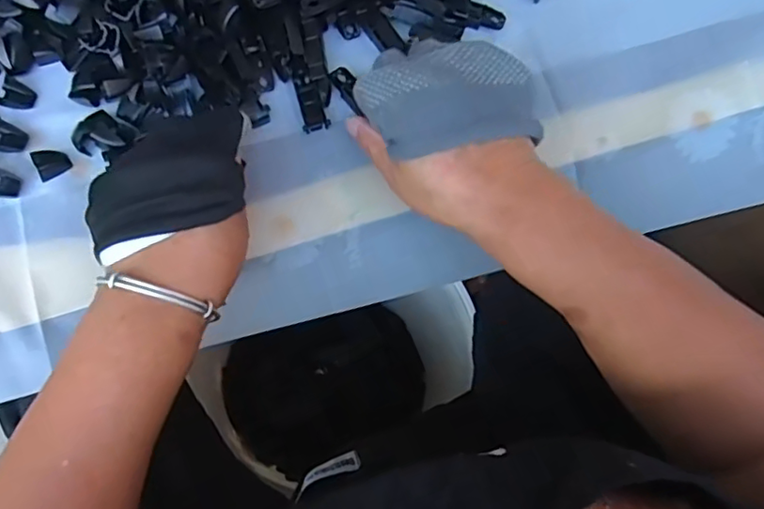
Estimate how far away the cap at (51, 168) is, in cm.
38.8
